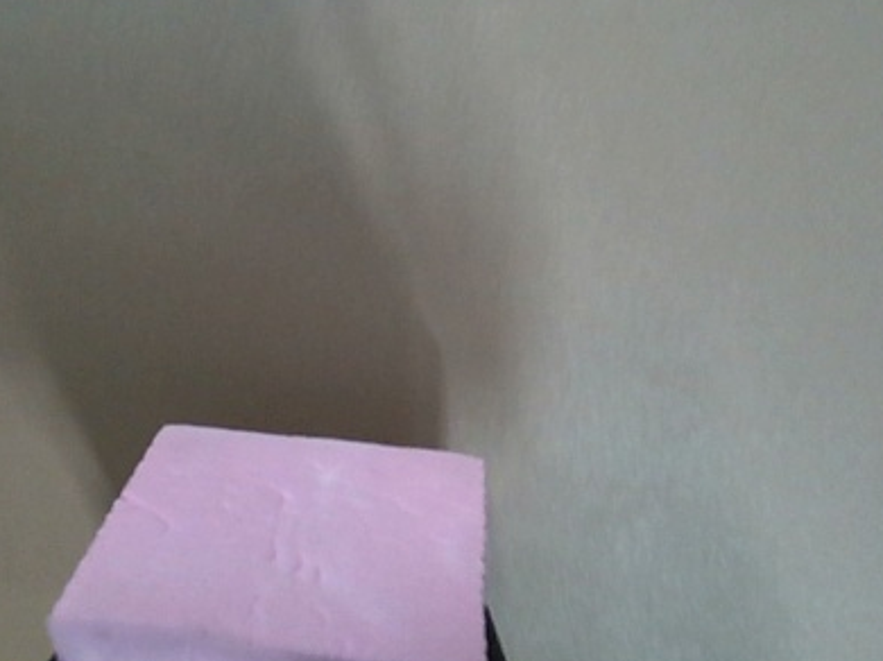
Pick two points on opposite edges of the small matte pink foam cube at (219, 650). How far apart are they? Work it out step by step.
Actual size ≈ 5.8 cm
Endpoints: (57, 650), (483, 650)
Size in pixels = 483 - 57 = 426 px
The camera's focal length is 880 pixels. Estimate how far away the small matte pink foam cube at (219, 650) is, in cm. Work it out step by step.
Depth = focal length * actual size / size in pixels = 880 * 5.8 / 426 = 12.0 cm
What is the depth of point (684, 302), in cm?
17.9
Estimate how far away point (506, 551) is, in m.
0.197
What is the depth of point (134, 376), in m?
0.194
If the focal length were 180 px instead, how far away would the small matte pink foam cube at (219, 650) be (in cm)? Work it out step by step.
Depth = focal length * actual size / size in pixels = 180 * 5.8 / 426 = 2.5 cm
